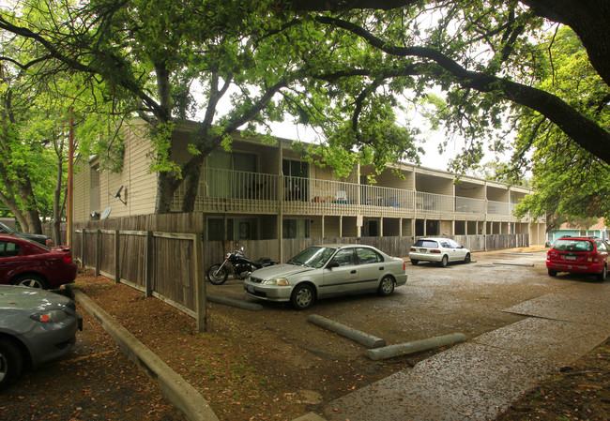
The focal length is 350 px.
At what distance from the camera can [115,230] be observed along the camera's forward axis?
398 inches

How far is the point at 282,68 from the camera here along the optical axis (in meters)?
11.2

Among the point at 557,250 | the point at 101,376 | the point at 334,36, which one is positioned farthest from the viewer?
the point at 557,250

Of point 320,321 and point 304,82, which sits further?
point 304,82

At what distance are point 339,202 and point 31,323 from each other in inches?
580

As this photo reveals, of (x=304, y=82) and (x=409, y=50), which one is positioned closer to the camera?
(x=409, y=50)

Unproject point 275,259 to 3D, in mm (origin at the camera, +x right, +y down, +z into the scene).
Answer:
(-1181, 1950, 14008)

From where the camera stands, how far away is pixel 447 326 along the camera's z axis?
6.75 meters

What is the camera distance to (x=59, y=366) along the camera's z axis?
15.1 ft

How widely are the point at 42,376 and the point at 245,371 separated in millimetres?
2490

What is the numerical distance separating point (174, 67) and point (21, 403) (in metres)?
6.04

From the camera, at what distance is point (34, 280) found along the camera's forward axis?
8227 millimetres

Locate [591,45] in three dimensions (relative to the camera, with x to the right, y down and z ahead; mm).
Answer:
(2973, -1713, 3635)

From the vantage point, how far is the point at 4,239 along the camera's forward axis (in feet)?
26.2

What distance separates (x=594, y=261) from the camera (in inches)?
502

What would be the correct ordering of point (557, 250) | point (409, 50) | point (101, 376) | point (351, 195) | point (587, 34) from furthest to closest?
point (351, 195)
point (557, 250)
point (409, 50)
point (101, 376)
point (587, 34)

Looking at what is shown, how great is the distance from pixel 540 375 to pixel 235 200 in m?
11.2

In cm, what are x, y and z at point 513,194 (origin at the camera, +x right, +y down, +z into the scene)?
(2143, -164, 3597)

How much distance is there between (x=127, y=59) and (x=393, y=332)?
10.1 metres

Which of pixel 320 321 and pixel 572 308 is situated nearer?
pixel 320 321

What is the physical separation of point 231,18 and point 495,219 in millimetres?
29796

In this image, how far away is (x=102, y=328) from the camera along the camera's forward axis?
6.20m

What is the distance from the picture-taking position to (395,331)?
21.0ft
